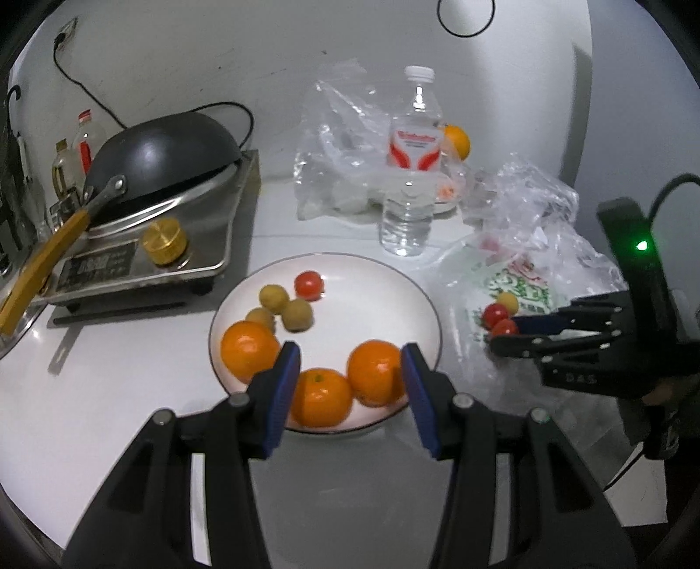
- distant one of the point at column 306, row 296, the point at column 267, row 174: the point at column 267, row 174
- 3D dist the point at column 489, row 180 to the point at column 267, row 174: 46.7cm
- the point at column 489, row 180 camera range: 32.2cm
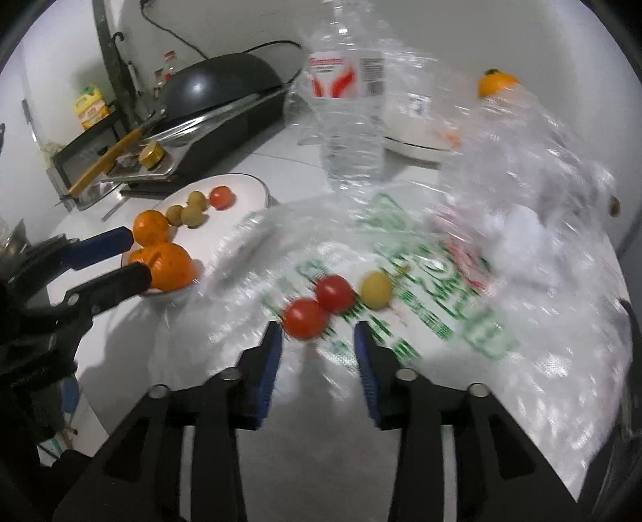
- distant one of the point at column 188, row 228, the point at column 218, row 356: the point at column 188, row 228
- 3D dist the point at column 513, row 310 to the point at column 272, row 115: 51.8cm
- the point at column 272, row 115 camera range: 44.6cm
